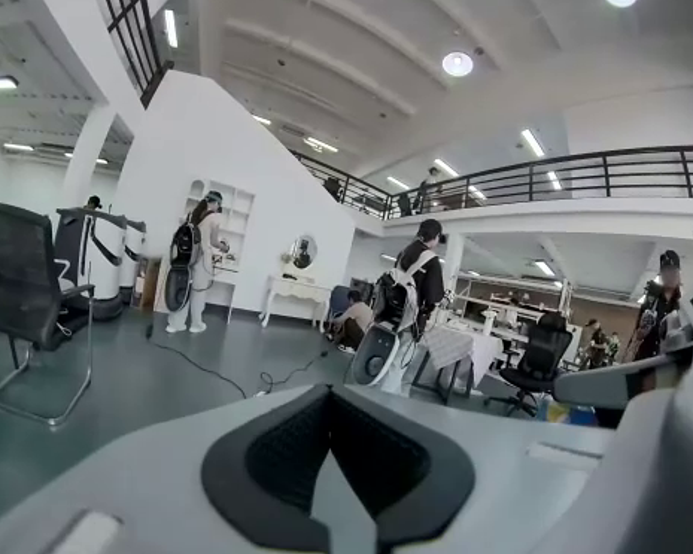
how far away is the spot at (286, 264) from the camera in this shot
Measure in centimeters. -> Roughly 352.4 centimeters from the viewpoint.
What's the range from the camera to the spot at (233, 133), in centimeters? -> Close to 284.3 centimeters.
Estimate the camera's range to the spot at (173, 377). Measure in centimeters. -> Estimated at 125.4 centimeters.
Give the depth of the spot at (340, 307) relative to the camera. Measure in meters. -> 3.731 meters or so.
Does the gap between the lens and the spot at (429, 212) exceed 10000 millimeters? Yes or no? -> no
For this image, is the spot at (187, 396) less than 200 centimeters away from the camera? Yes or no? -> yes
